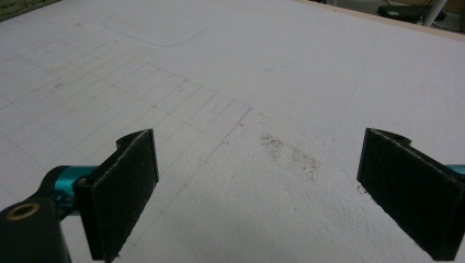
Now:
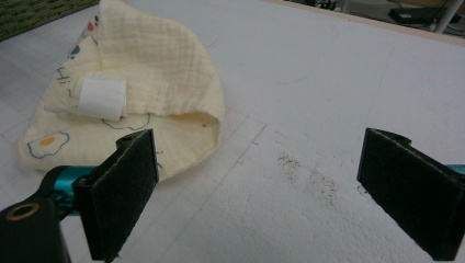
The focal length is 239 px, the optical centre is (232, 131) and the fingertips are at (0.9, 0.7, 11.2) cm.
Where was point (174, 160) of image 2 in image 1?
[160, 141]
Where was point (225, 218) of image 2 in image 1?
[209, 194]
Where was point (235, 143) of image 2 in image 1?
[220, 124]
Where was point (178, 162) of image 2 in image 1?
[164, 143]
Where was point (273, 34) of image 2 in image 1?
[261, 23]
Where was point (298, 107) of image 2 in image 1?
[283, 92]
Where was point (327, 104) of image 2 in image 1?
[311, 89]
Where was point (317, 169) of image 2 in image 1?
[299, 148]
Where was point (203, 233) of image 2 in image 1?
[187, 208]
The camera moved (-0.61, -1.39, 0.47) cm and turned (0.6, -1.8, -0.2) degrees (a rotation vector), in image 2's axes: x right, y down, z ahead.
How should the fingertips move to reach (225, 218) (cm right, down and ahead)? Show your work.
Same point in image 1: (209, 194)
Lens distortion: small
With the camera's turn undone = (209, 194) rotated by (-0.6, 1.8, 0.2) degrees = (216, 196)
Shift in y = 196 − 218 = -22 px
Pixels from centre = 196 − 131 = 65 px
Depth = (focal length × move down − pixels from centre × move ahead) / shift = (239 × (-1.39) − 65 × 0.47) / (-22) = (-332.21 − 30.55) / (-22) = -362.76 / (-22) = 16.5 cm
Right of the camera = (x − centre x) × depth / focal length = (225 − 232) × 16.5 / 239 = -0.5 cm
Down from the camera = (y − centre y) × depth / focal length = (218 − 131) × 16.5 / 239 = 6.0 cm
Offset = (right, down, depth) − fingertips = (-0.5, 6.0, 16.5) − (0.9, 0.7, 11.2) = (-1.4, 5.3, 5.3) cm
Would closing now pinch that exact spot? no
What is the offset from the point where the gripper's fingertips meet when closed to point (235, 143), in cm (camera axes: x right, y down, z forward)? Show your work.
Same point in image 1: (220, 124)
Lens distortion: small
With the camera's turn undone = (220, 124) rotated by (-0.6, 1.8, 0.2) degrees = (228, 126)
Shift in y = 126 − 143 = -17 px
Pixels from centre = 126 − 131 = -5 px
Depth = (focal length × move down − pixels from centre × move ahead) / shift = (239 × (-1.39) − (-5) × 0.47) / (-17) = (-332.21 − (-2.35)) / (-17) = -329.86 / (-17) = 19.4 cm
Right of the camera = (x − centre x) × depth / focal length = (235 − 232) × 19.4 / 239 = 0.2 cm
Down from the camera = (y − centre y) × depth / focal length = (143 − 131) × 19.4 / 239 = 1.0 cm
Offset = (right, down, depth) − fingertips = (0.2, 1.0, 19.4) − (0.9, 0.7, 11.2) = (-0.7, 0.3, 8.2) cm
Would closing now pinch that exact spot? no
